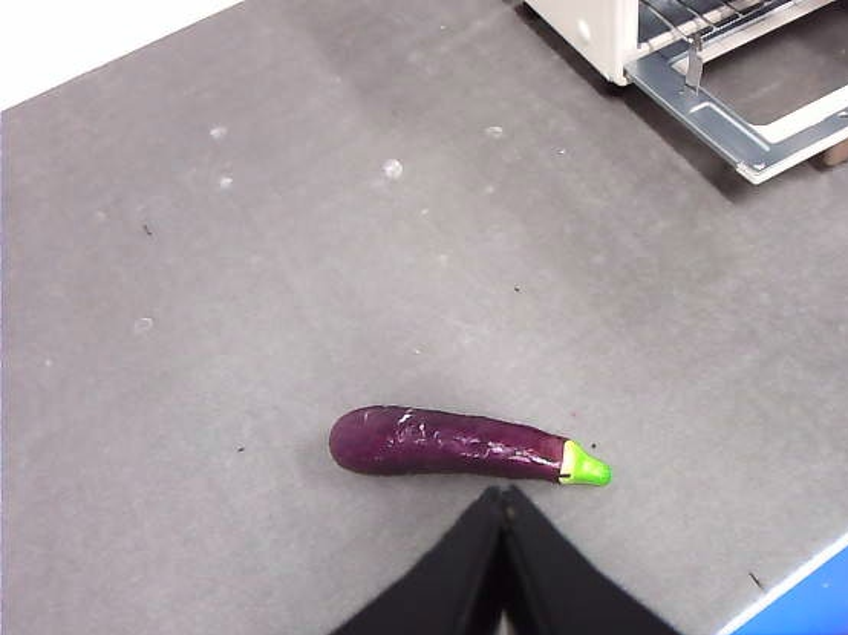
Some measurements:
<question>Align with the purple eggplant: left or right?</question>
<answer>left</answer>
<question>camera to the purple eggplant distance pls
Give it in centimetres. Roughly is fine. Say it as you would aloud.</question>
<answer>forty centimetres</answer>
